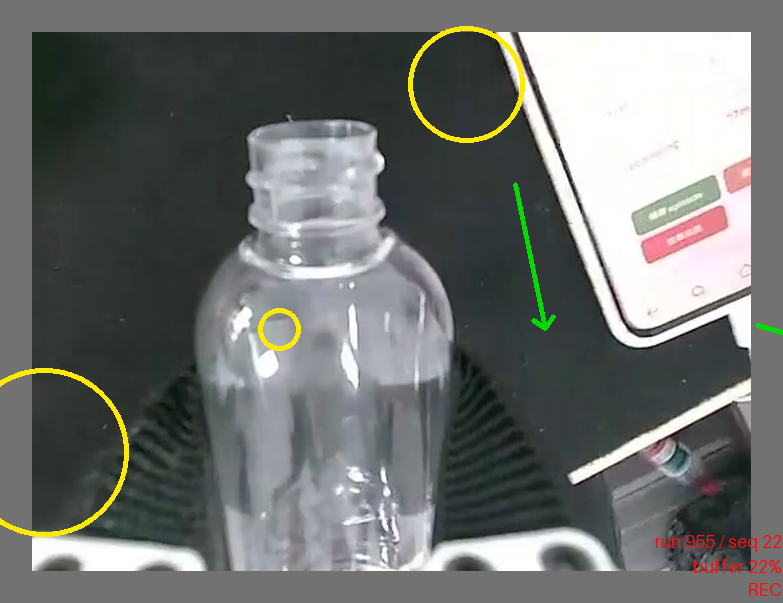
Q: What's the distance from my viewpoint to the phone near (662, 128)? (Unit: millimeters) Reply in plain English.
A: The phone near (662, 128) sits about 162 millimeters away.
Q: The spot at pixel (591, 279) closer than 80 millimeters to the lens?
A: no
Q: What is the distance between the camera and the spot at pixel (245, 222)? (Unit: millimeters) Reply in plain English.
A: The spot at pixel (245, 222) sits about 169 millimeters away.
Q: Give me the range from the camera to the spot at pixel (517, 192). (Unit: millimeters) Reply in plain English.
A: Somewhere near 171 millimeters.
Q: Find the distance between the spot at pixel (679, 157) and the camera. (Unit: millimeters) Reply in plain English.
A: The camera is 166 millimeters from the spot at pixel (679, 157).
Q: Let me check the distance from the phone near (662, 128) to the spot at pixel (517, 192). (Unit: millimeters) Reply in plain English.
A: Estimated: 39 millimeters.
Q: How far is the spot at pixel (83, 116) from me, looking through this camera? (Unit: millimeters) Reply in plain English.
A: The camera is 154 millimeters from the spot at pixel (83, 116).
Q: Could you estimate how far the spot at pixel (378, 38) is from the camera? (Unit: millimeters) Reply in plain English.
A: The depth is 152 millimeters.
